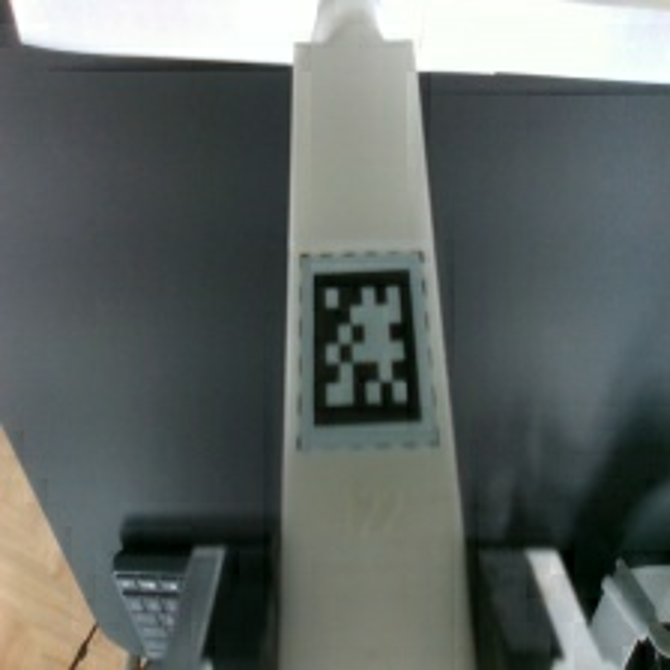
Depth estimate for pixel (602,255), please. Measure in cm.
Close to 30.3 centimetres.

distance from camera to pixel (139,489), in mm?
I'd say 427 millimetres.

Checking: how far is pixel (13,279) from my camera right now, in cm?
That's 32.4 centimetres.

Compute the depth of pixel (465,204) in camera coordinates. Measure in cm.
Approximately 28.9 centimetres.

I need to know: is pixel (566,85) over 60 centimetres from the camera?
no

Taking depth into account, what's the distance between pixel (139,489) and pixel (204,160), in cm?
Looks like 22.4 centimetres.

